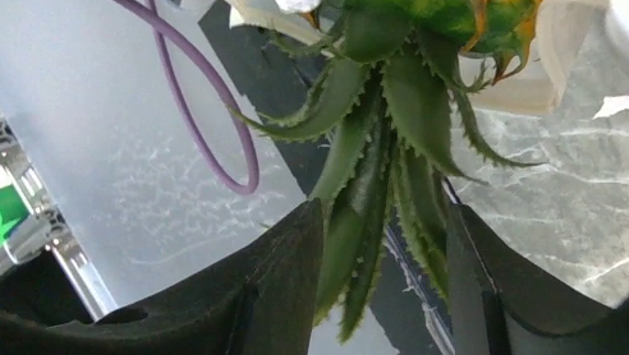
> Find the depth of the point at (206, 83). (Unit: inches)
Approximately 17.9 inches.
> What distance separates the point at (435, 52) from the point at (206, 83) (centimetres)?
Looks like 33.1 centimetres.
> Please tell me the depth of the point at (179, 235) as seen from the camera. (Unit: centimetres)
Its depth is about 56.3 centimetres.
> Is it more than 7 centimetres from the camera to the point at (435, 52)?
yes
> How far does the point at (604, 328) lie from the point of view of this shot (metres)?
About 0.038 metres.
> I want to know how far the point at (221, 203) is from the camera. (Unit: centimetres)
Close to 50.2 centimetres.
